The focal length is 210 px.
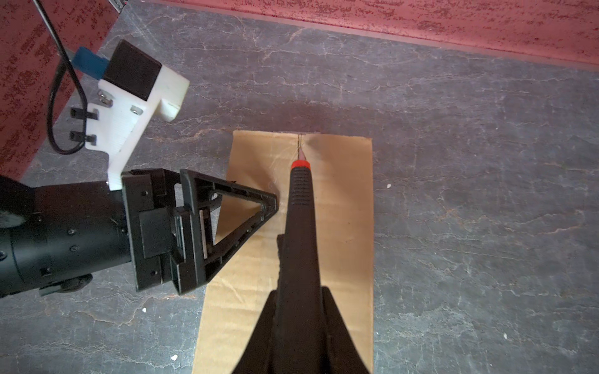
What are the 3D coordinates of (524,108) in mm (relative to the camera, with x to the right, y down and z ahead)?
(391, -117, 359)

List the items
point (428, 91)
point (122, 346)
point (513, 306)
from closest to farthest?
point (513, 306), point (122, 346), point (428, 91)

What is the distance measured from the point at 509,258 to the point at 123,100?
0.477 metres

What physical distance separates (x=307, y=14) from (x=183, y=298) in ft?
1.825

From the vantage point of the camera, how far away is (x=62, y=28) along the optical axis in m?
0.455

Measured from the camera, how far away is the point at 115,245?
0.434ft

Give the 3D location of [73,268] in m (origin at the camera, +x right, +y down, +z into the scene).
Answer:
(-0.130, 0.048, 0.123)

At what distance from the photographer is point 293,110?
393mm

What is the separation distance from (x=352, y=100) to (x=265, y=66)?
0.185 m

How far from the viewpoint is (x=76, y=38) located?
482mm

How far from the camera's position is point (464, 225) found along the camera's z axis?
317mm

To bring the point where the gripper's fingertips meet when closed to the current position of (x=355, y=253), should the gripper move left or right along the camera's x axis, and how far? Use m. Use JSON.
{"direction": "right", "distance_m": 0.048}

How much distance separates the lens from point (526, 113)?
35.6 centimetres

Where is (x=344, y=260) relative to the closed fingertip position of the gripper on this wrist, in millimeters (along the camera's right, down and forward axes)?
(39, 7, 70)

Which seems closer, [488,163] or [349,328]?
[349,328]

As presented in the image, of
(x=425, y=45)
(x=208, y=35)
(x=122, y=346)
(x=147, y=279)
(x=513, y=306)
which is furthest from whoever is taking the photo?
(x=208, y=35)

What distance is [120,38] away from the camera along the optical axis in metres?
0.474

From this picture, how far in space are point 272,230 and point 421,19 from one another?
0.474 meters

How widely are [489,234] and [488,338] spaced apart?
129mm

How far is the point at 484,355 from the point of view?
0.903 feet

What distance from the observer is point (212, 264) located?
0.134 m

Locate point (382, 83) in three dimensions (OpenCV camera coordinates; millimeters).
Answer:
(162, -171, 393)

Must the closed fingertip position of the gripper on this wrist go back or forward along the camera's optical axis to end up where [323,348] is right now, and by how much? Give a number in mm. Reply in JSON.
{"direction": "back", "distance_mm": 36}

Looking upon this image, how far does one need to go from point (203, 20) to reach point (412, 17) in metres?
0.436

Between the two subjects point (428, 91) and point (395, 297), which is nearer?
point (395, 297)

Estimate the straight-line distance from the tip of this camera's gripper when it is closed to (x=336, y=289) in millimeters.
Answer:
77
